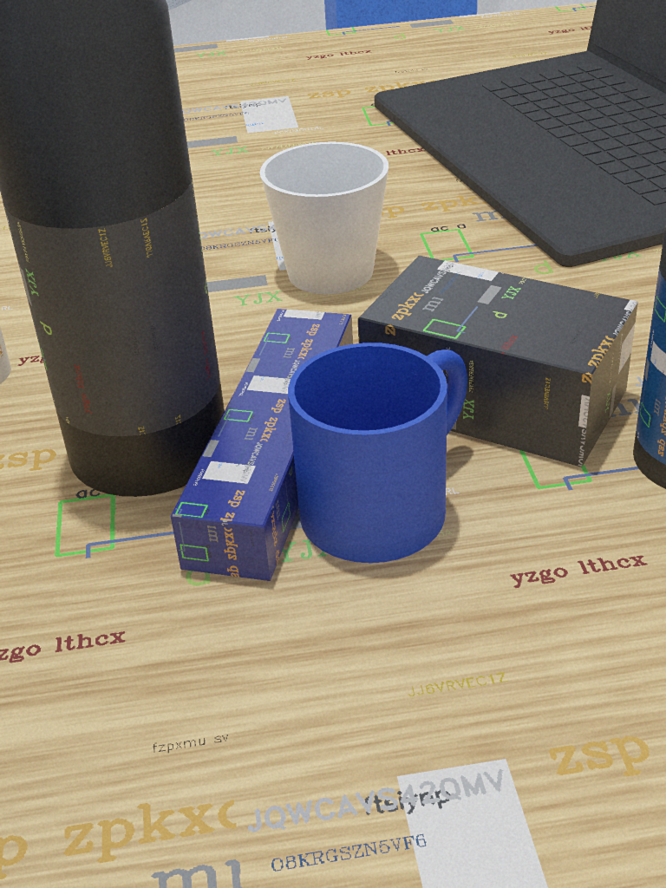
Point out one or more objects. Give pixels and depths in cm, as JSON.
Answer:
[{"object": "box", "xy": [515, 351], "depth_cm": 56.7}, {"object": "laptop", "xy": [560, 136], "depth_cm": 88.7}]

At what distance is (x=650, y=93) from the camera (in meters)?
0.951

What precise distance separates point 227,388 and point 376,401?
12.7cm

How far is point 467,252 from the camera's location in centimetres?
77.3

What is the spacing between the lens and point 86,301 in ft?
1.684

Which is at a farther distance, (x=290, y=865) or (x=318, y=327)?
(x=318, y=327)

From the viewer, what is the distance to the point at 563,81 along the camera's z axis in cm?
98.0

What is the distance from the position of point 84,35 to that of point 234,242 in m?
0.361

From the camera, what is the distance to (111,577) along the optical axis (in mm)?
539

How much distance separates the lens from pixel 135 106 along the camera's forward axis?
469 mm

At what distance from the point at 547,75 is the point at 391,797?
0.744 meters

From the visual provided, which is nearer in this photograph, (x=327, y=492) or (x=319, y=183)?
(x=327, y=492)

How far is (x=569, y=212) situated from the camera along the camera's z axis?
2.578 feet

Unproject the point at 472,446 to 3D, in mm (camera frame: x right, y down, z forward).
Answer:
(75, 1, 604)

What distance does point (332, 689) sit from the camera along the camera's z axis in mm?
478

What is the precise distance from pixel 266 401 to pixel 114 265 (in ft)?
0.388

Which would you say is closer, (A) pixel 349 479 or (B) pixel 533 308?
(A) pixel 349 479

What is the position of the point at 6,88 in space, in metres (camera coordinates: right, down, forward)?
(-0.133, -0.145, 0.457)
